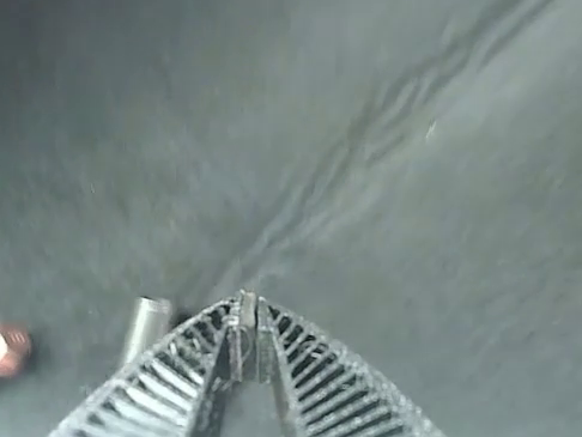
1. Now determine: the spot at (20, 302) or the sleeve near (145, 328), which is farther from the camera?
The spot at (20, 302)
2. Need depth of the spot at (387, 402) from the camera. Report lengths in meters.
0.094 meters
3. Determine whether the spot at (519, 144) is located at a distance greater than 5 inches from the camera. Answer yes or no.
Yes
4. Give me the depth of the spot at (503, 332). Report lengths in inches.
7.0 inches
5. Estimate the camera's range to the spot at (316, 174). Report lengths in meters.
0.193 meters
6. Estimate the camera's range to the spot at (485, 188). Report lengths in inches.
7.3 inches
